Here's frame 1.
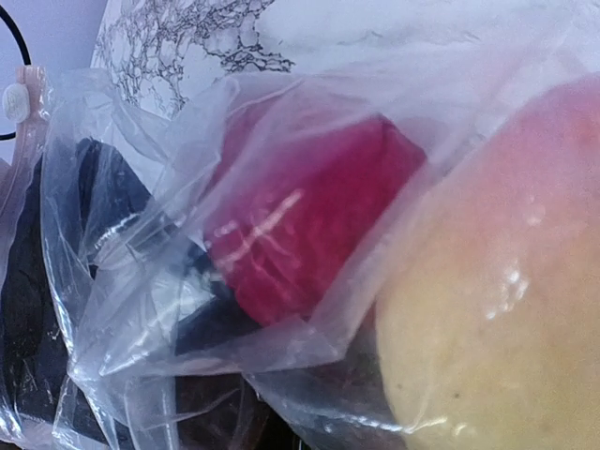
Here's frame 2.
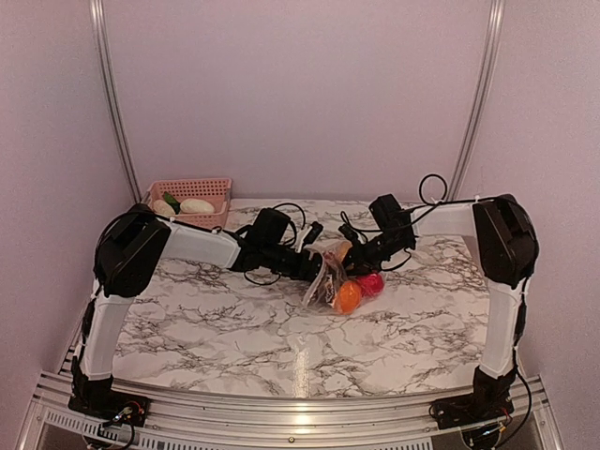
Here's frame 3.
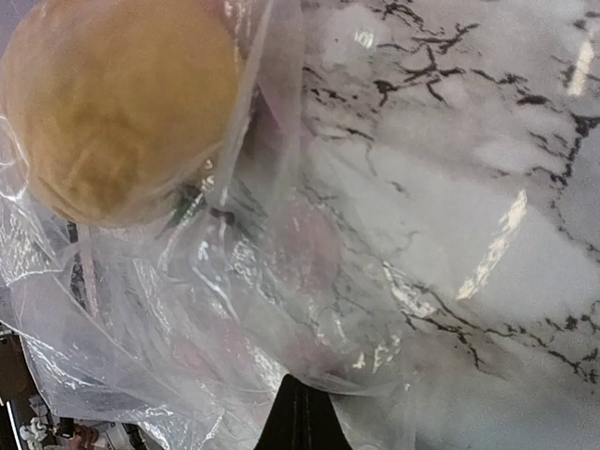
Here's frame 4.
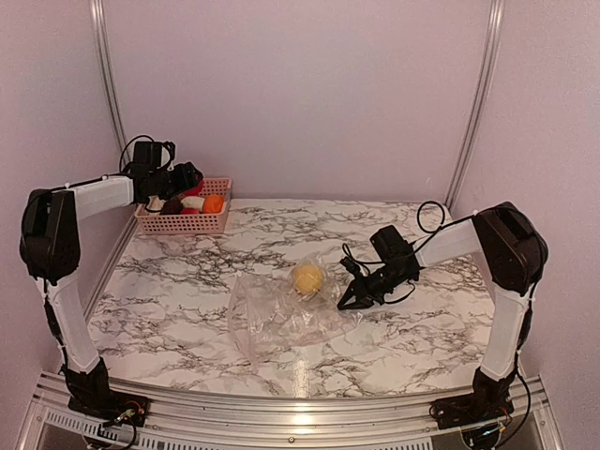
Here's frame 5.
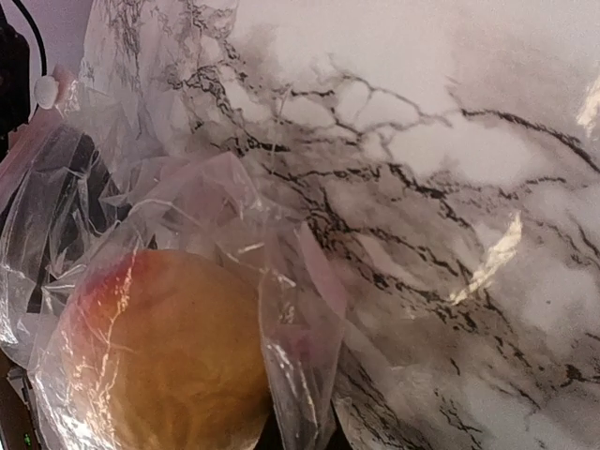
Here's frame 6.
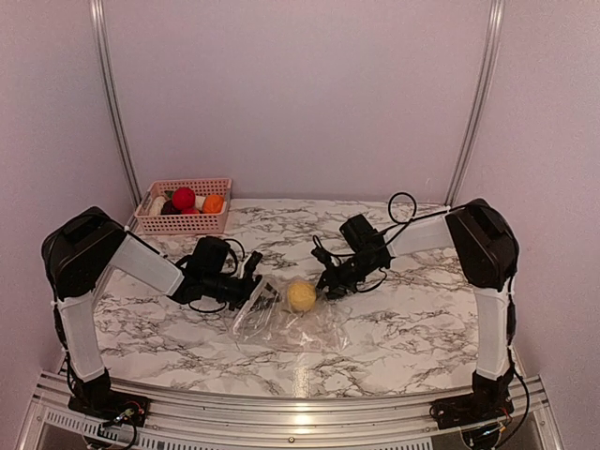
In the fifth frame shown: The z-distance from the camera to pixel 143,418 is 2.3 in.
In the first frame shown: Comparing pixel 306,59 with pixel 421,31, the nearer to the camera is pixel 421,31.
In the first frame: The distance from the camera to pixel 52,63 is 18.1 in.
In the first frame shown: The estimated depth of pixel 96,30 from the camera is 18.8 in.
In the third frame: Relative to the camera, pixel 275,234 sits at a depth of 3.8 in.
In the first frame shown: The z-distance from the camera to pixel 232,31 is 7.0 in.
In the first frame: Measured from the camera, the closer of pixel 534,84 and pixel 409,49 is pixel 534,84.
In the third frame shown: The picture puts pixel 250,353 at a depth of 4.5 in.
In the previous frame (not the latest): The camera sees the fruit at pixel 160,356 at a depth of 2.5 in.
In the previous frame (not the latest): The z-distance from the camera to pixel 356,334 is 3.5 in.
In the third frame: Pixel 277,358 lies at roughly 4.1 in from the camera.
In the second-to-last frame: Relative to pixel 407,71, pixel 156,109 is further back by 4.1 in.
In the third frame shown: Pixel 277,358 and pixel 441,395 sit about 2.2 in from each other.
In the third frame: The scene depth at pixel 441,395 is 2.5 in.
